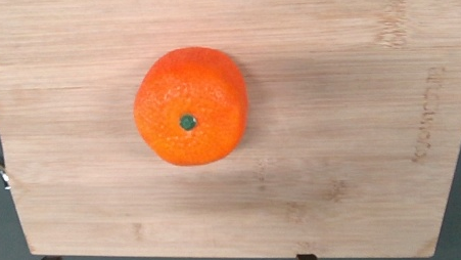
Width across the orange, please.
approximately 6.4 centimetres
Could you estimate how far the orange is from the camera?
approximately 21.0 centimetres
